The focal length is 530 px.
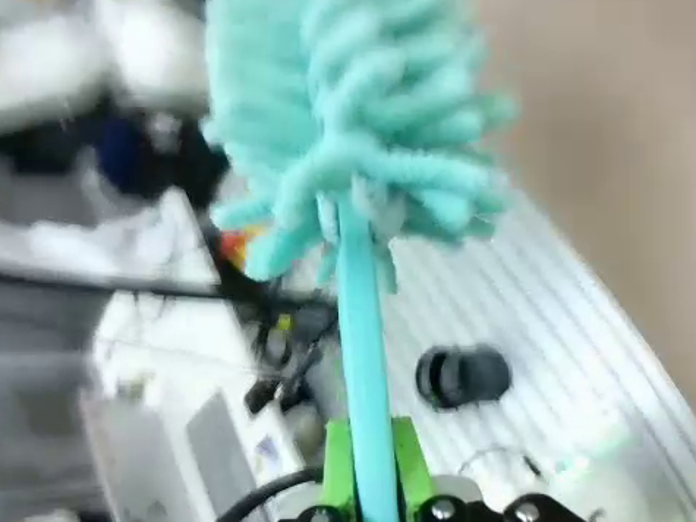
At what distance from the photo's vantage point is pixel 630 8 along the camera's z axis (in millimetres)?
467

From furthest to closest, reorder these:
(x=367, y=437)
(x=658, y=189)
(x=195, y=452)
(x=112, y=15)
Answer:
(x=195, y=452) → (x=112, y=15) → (x=658, y=189) → (x=367, y=437)

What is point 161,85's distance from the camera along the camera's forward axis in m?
0.725

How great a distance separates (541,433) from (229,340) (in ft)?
1.871

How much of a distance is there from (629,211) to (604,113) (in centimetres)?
10.8

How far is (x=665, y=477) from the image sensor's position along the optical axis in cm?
44.8

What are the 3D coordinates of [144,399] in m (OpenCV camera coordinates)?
(-0.446, 0.297, 1.082)

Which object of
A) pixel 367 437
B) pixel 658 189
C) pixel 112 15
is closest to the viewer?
pixel 367 437

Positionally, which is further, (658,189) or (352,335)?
(658,189)

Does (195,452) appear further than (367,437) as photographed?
Yes

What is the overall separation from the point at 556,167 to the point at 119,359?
1077 mm

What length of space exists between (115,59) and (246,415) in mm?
585

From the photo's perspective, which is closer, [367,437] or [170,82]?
[367,437]

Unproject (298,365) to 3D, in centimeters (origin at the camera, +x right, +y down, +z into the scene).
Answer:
(-7.6, 15.8, 79.6)

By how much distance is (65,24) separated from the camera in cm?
63.6

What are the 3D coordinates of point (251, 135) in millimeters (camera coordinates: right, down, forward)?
(-26, -34, 142)

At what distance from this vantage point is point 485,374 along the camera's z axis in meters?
0.544

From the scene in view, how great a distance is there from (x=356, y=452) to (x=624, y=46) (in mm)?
526

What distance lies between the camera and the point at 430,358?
0.555 metres

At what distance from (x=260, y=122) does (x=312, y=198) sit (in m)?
0.027

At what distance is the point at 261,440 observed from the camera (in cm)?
78.0

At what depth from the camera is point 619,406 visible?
1.613 ft

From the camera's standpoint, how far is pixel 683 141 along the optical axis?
415 mm
